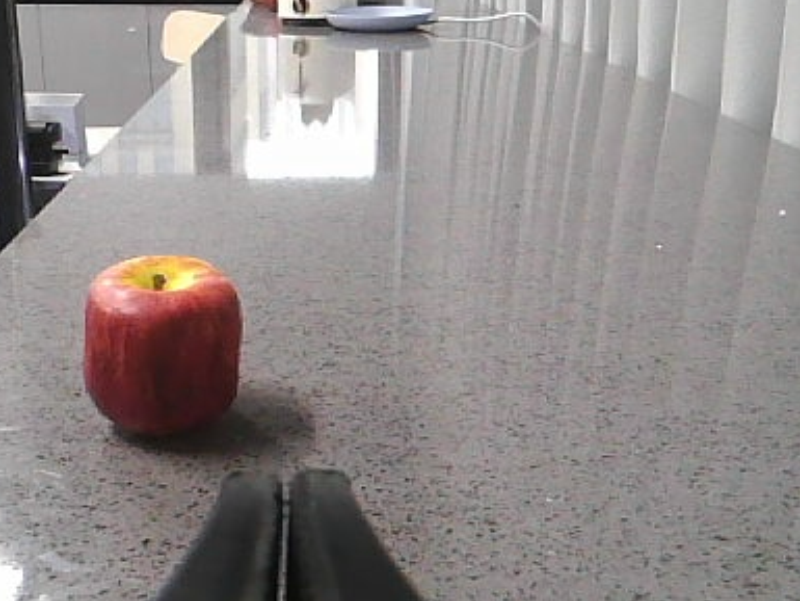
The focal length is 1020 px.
[request] The apple located at <161, 312>: how wide?
[reply] The apple located at <161, 312>: about 6.1 centimetres.
[request] The apple located at <161, 312> — depth?
[reply] Somewhere near 39.4 centimetres.
